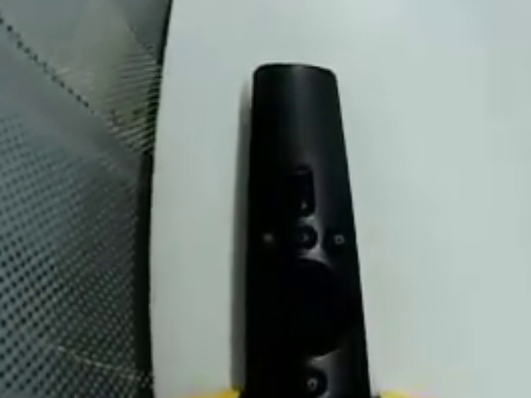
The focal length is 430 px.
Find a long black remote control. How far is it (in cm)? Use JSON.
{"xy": [306, 392], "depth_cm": 11.1}
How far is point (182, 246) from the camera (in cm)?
15.5
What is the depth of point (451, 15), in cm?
22.7
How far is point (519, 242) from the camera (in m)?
0.154
